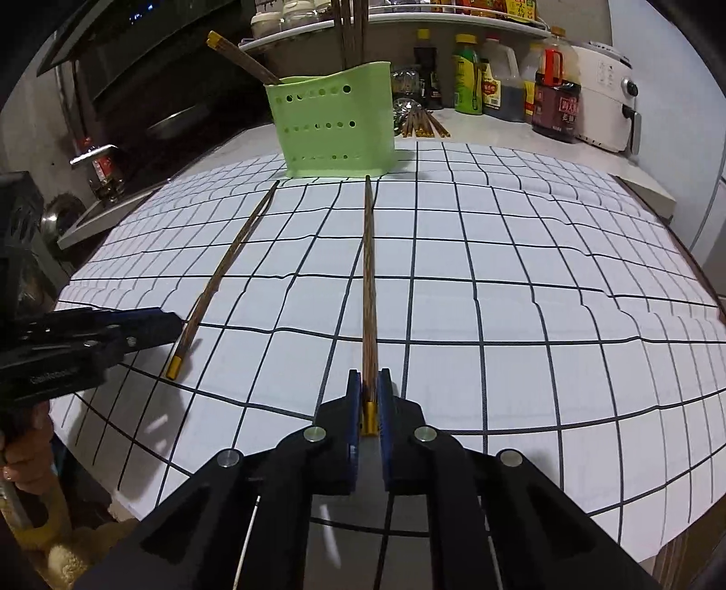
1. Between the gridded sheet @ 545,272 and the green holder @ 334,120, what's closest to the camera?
gridded sheet
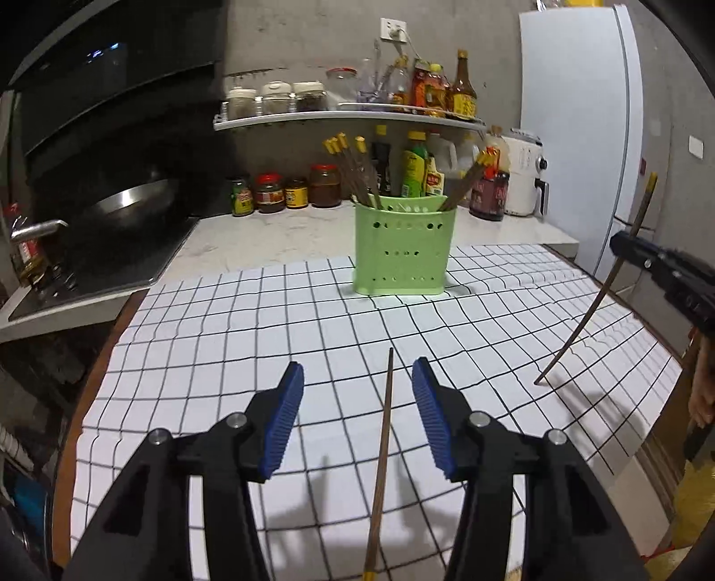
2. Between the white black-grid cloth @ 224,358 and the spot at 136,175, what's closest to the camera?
white black-grid cloth @ 224,358
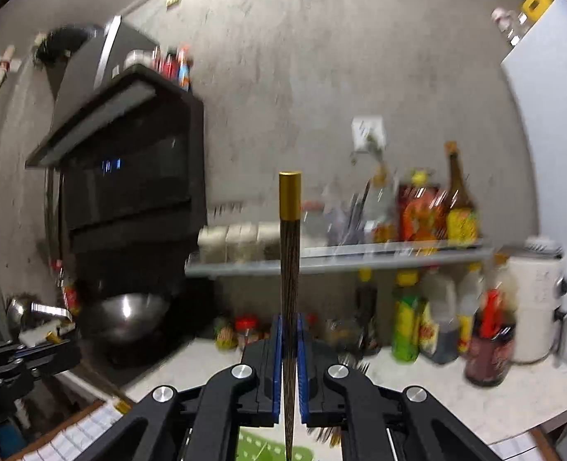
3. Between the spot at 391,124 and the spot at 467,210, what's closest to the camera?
spot at 467,210
